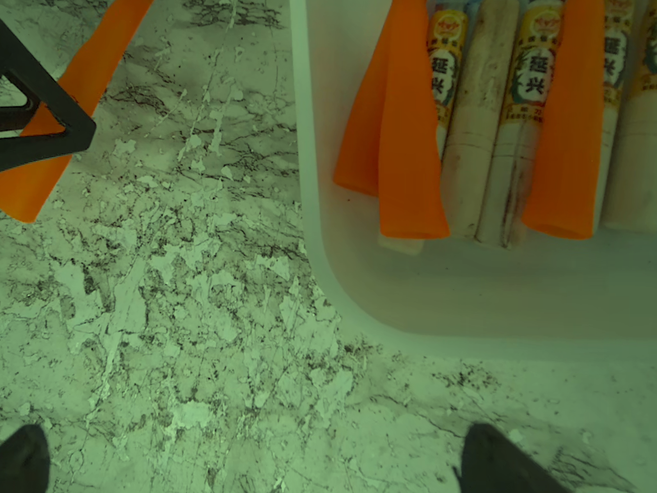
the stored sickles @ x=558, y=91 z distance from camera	9.5 inches
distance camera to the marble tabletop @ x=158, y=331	10.3 inches
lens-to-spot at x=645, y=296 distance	10.3 inches
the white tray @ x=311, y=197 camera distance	7.6 inches
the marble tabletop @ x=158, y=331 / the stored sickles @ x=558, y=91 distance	10.0 inches
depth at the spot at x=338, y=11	10.5 inches
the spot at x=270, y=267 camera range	10.4 inches
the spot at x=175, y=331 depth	10.3 inches
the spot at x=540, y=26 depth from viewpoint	9.8 inches
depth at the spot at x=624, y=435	10.7 inches
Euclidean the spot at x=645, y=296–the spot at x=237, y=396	8.8 inches
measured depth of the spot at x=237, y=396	10.3 inches
